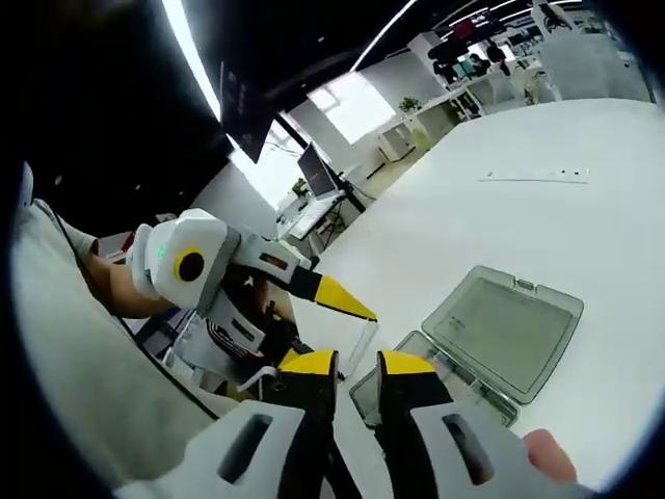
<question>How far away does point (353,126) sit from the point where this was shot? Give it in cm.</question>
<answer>430.9cm from the camera.</answer>
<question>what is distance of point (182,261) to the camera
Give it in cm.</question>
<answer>11.5cm.</answer>
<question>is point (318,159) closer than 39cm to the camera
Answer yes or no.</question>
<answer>no</answer>
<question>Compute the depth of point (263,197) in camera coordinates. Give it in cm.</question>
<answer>Roughly 405.4cm from the viewpoint.</answer>
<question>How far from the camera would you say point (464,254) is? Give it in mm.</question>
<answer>I'd say 336mm.</answer>
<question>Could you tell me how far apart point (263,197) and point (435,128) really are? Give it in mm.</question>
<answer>About 3533mm, straight-line.</answer>
